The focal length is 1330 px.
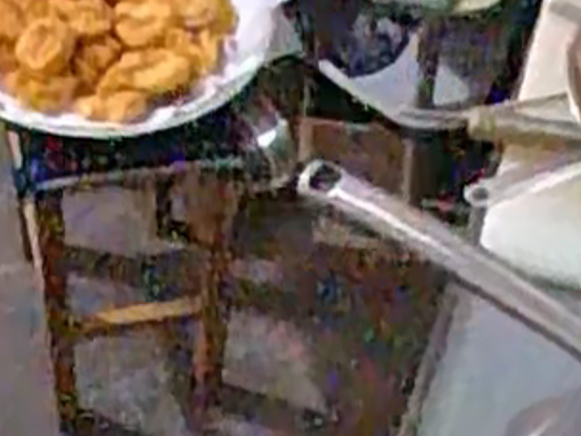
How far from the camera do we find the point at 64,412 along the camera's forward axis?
1814 millimetres

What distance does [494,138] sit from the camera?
3.647 feet

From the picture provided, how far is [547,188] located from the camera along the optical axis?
977mm

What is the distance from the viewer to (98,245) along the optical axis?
1.947 metres

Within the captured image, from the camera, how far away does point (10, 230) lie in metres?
1.921

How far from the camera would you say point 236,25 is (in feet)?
4.654

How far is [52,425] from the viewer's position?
181.6 cm

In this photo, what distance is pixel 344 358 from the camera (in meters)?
1.895

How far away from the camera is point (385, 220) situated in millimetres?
724
